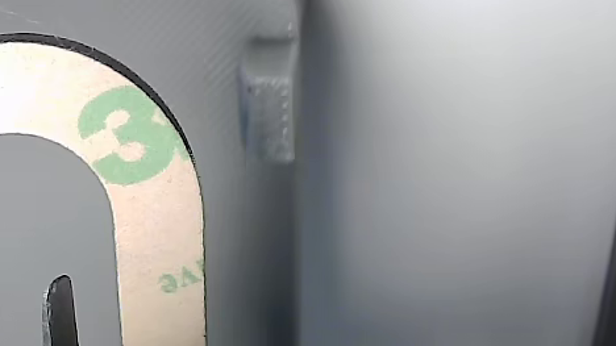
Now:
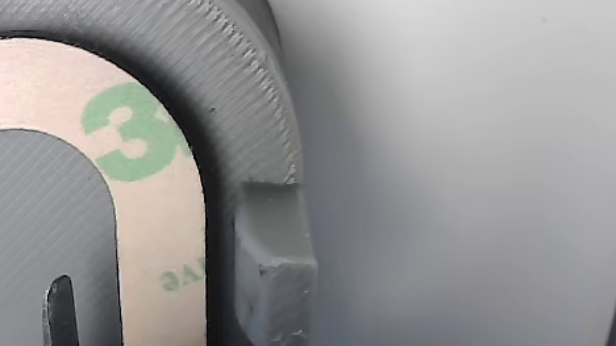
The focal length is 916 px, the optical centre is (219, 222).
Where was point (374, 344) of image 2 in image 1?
[403, 218]
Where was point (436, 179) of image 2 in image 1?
[447, 68]
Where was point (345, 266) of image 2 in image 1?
[373, 145]
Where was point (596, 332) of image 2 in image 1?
[606, 214]
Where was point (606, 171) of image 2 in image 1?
[599, 63]
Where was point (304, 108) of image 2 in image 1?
[330, 7]
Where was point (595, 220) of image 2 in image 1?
[594, 107]
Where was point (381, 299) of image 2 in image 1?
[406, 176]
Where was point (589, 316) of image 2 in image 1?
[597, 198]
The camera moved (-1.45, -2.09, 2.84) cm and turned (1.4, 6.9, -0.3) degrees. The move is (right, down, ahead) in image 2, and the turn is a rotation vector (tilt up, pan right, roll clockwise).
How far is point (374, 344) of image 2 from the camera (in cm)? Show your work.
Match in image 1: (403, 218)
Lens distortion: small
Without the rotation = (403, 218) rotated by (-1.4, -6.9, 0.3) degrees = (290, 241)
Shift in y = 241 - 344 = -103 px
Pixels from centre = 241 - 222 = 19 px
Depth = (focal length × move down - pixels from centre × move ahead) / shift = (916 × (-2.09) - 19 × 2.84) / (-103) = (-1914.44 - 53.96) / (-103) = -1968.4 / (-103) = 19.1 cm
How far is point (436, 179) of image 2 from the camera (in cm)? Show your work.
Match in image 1: (447, 68)
Lens distortion: too large to triangulate
Depth ≈ 16.9 cm
